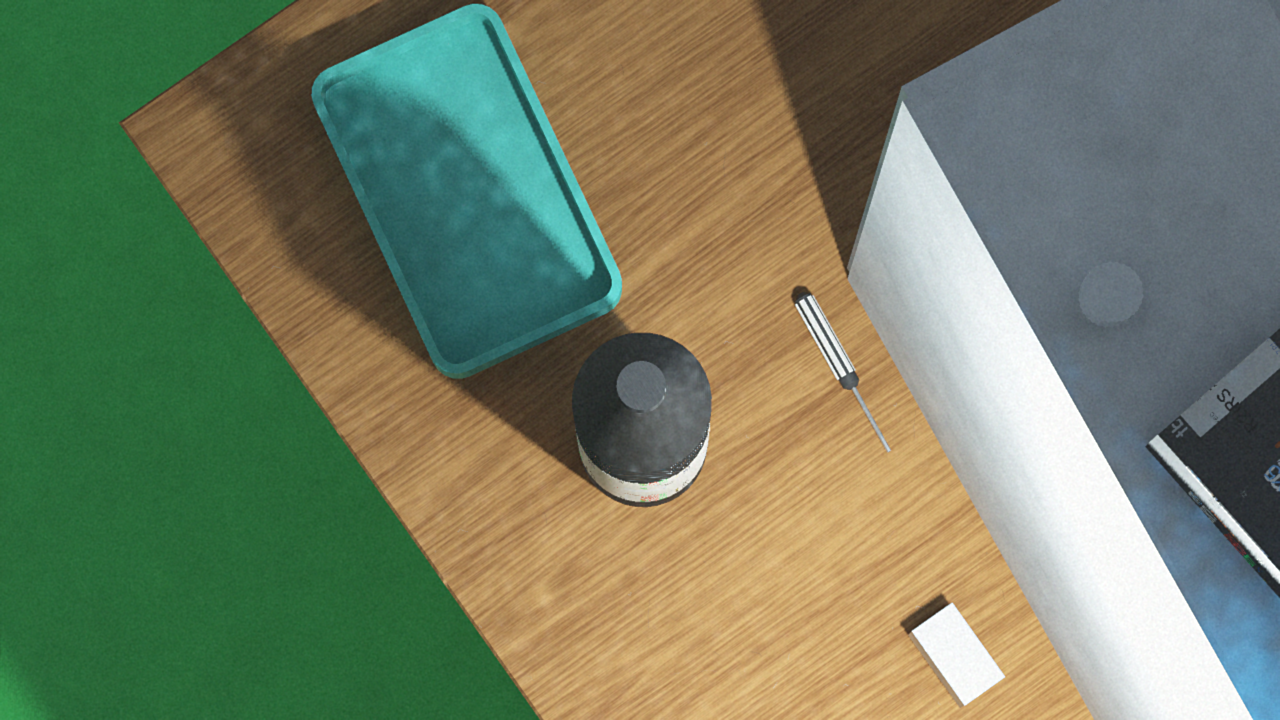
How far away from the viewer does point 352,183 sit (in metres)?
2.705

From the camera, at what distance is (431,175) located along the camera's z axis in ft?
8.957

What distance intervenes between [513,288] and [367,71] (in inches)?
7.22

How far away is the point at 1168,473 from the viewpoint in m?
2.084

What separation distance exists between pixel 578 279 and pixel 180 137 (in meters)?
0.294

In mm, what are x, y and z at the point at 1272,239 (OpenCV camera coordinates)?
(337, -64, 2101)

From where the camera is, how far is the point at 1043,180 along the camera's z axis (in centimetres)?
210.5

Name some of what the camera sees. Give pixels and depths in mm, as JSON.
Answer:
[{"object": "tray", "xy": [467, 191], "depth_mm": 2728}, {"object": "cap", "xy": [1110, 294], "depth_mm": 2078}]

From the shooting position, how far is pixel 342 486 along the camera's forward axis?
140.57 inches

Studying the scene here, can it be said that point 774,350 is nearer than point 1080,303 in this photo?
No

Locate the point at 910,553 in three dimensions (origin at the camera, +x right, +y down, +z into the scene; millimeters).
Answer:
(185, 132, 2696)

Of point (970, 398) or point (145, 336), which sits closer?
point (970, 398)

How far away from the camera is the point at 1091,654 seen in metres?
2.526

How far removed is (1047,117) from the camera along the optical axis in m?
2.110

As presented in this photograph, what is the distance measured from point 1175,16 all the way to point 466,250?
738 millimetres

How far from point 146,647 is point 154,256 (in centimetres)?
35.6

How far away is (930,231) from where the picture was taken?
2.254 m

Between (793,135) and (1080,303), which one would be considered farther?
(793,135)
